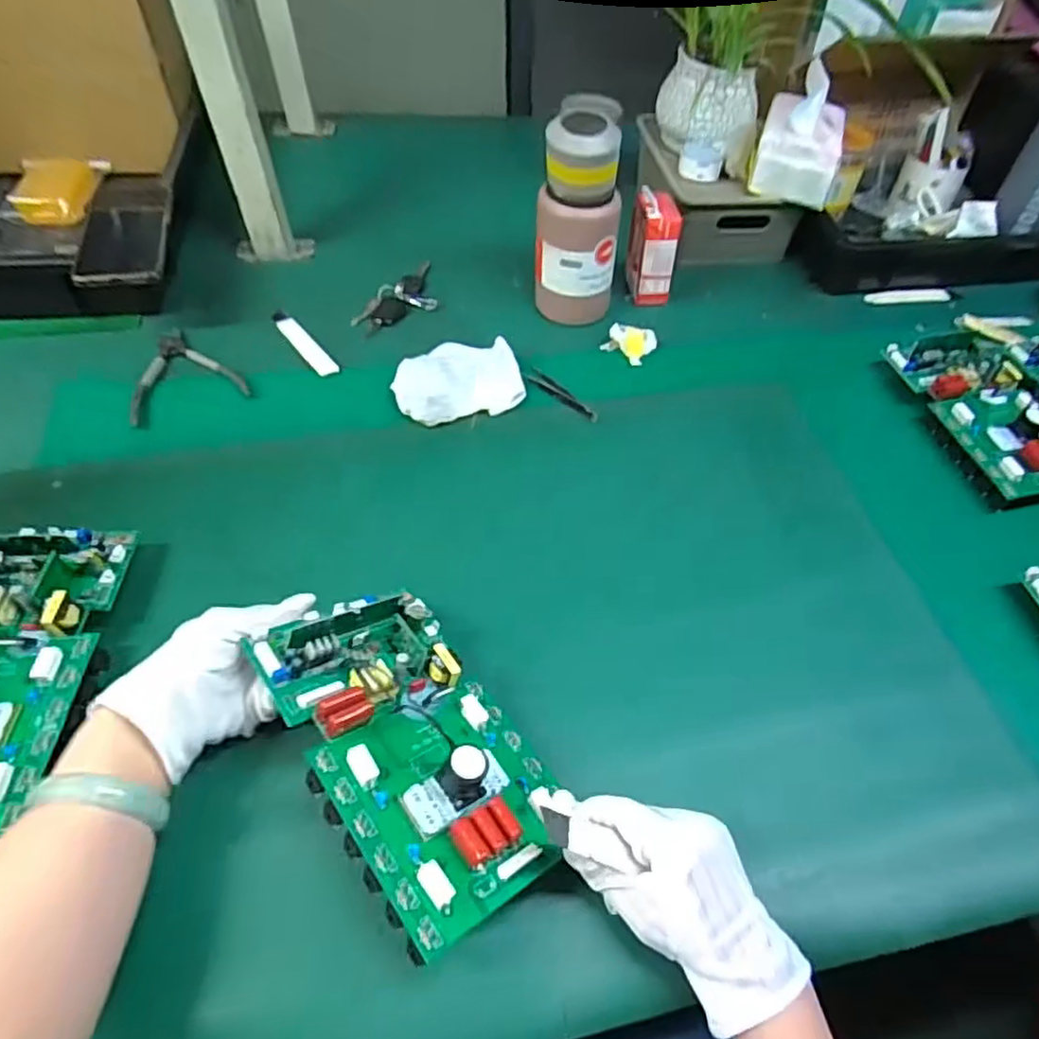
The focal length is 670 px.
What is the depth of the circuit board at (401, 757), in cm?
42.3
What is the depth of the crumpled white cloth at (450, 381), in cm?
69.3
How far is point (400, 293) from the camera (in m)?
0.79
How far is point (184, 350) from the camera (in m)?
0.69
